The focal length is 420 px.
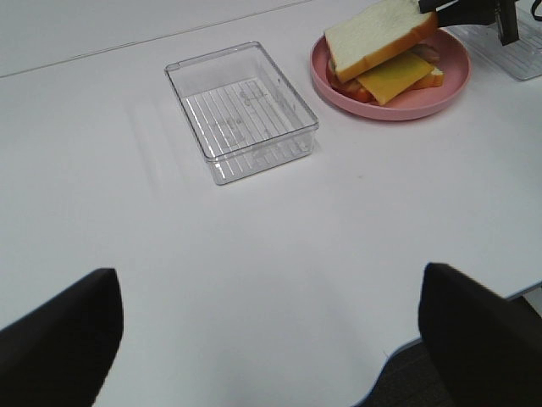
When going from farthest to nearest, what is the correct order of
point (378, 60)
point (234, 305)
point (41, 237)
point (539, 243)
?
point (378, 60), point (41, 237), point (539, 243), point (234, 305)

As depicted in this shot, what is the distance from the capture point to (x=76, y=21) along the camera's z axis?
72.8 cm

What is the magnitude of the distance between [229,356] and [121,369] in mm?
89

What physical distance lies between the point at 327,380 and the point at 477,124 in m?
0.360

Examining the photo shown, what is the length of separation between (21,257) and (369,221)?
0.353 m

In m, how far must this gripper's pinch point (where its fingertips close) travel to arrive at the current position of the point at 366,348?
0.263

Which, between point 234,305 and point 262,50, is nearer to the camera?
point 234,305

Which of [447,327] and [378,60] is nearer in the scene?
[447,327]

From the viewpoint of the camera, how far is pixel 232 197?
460 millimetres

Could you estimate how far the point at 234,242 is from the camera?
422 millimetres

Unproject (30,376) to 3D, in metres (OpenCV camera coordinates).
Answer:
(-0.044, 0.035, 0.077)

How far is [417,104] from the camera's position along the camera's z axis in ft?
1.766

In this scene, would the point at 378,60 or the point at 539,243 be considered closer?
the point at 539,243

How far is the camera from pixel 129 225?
442mm

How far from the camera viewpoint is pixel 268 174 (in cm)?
48.1

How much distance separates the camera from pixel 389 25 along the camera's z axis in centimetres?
52.8

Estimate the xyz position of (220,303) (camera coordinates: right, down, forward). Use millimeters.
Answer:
(-44, 108, 380)

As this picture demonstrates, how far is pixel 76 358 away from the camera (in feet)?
0.311

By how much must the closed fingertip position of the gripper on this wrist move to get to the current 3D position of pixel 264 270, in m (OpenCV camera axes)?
(-0.004, 0.050, 0.279)

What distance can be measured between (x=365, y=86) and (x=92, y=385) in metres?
0.490

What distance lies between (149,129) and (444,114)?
1.231 feet

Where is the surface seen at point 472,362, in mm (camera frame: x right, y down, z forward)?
(46, 40, 96)

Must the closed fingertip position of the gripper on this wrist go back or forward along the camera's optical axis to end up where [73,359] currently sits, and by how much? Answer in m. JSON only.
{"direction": "back", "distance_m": 0.027}

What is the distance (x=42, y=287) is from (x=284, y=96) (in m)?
0.339

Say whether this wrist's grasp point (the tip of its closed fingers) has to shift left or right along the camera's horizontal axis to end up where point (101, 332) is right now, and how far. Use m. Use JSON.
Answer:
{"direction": "left", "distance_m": 0.042}

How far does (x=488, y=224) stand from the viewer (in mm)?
422

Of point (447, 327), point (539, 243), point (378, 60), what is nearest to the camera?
point (447, 327)
